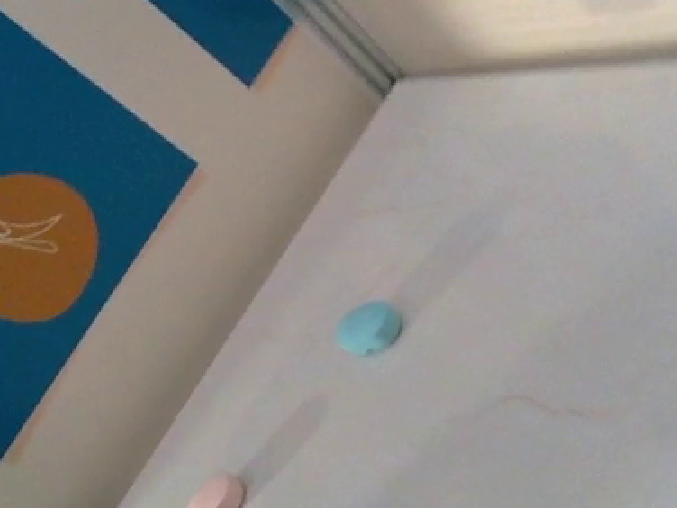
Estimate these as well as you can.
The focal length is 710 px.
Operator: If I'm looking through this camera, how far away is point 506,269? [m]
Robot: about 0.573 m
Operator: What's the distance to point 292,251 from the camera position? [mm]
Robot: about 837 mm
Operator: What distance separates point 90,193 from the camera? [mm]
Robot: about 776 mm
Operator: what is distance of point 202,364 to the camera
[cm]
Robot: about 87.5 cm
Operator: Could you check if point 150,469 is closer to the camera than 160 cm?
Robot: yes
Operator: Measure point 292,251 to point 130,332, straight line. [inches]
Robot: about 8.5 in
